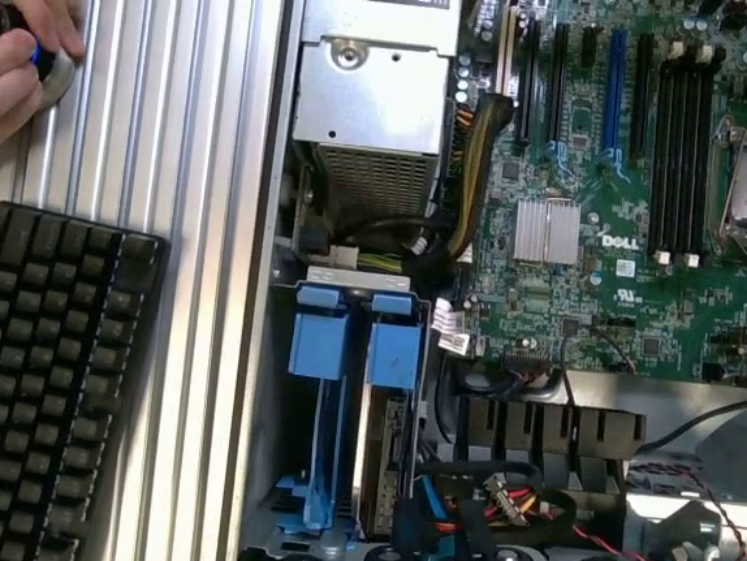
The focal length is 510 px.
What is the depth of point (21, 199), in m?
0.37
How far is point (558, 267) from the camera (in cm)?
34.9
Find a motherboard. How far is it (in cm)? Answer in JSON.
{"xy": [648, 227], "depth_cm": 35.9}
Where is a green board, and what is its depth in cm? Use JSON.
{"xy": [682, 311], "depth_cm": 35.5}
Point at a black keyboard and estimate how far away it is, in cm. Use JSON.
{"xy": [69, 285], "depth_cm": 33.9}
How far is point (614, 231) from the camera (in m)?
0.36
